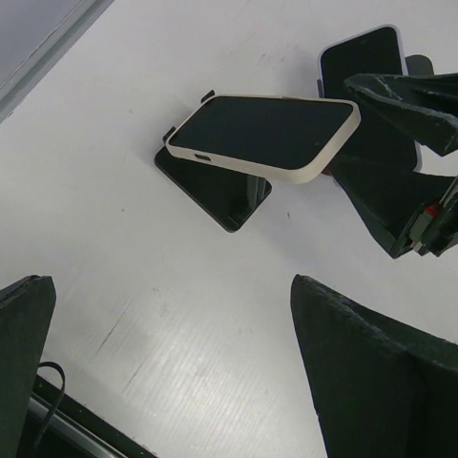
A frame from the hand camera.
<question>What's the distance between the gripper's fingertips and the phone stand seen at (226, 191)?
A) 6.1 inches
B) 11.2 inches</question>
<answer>B</answer>
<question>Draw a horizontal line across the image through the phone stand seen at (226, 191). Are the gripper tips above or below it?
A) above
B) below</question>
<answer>B</answer>
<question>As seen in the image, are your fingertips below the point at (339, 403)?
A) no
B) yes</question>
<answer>A</answer>
